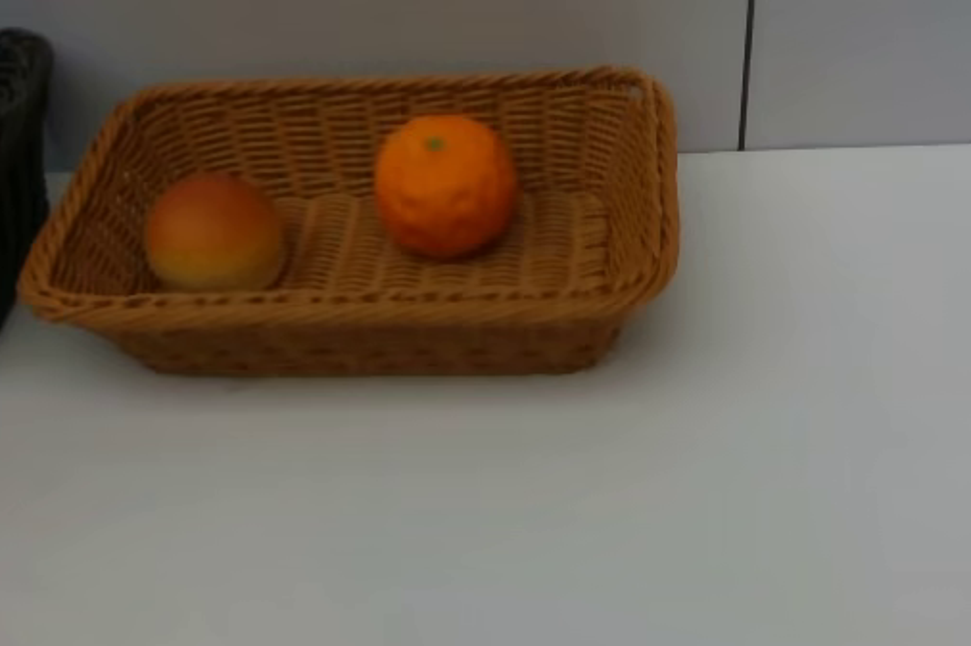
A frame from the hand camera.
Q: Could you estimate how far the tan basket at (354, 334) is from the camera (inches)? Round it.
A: Looks like 20 in.
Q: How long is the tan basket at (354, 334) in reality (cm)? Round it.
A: Roughly 29 cm.
